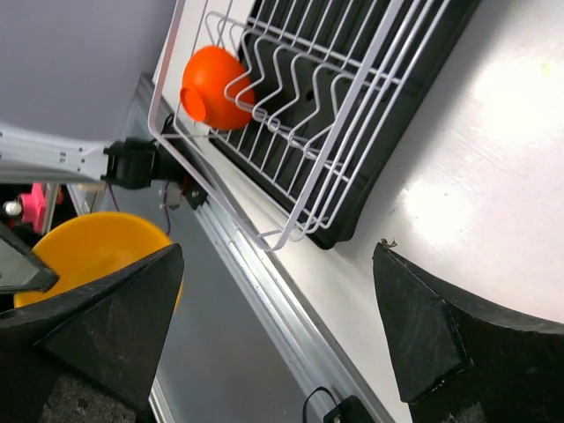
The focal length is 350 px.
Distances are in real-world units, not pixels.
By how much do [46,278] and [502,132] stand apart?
395mm

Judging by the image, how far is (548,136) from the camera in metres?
0.300

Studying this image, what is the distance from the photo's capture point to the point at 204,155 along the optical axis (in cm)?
64.0

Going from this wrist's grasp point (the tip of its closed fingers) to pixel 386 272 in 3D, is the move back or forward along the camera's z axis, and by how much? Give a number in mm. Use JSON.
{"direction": "back", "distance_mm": 23}

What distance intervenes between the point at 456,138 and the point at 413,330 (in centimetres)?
30.6

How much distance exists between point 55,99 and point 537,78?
0.877 meters

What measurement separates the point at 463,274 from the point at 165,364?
0.688 meters

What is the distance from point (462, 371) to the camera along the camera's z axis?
0.071m

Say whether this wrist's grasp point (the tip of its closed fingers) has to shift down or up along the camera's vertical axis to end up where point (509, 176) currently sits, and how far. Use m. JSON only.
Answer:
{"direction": "up", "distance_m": 0.049}

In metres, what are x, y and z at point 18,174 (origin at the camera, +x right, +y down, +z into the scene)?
(-0.583, -0.075, 0.737)

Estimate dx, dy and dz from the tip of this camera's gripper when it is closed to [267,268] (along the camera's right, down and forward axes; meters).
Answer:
(-0.028, 0.073, 0.394)

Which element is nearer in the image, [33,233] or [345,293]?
[345,293]

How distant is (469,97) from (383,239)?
0.572 feet

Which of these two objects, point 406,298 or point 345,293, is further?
point 345,293

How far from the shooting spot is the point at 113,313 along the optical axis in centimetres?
9.1

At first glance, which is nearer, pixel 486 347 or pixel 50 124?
pixel 486 347

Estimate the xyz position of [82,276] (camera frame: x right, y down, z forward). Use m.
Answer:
(-0.157, 0.051, 0.261)

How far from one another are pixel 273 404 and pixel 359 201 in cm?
36.3

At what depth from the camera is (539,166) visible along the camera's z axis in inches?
11.97

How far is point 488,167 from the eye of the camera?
33.2cm

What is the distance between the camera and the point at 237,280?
1.949ft

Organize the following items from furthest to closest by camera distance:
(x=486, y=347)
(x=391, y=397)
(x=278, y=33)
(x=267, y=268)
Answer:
(x=267, y=268) → (x=278, y=33) → (x=391, y=397) → (x=486, y=347)

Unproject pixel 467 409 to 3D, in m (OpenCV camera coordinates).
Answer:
(0.038, 0.042, 0.072)

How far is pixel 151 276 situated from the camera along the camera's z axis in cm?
11.5

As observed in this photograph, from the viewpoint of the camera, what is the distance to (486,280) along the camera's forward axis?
33.6 cm

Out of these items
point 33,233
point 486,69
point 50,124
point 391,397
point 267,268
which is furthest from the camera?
point 33,233

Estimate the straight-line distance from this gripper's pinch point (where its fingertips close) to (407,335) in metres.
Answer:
0.065
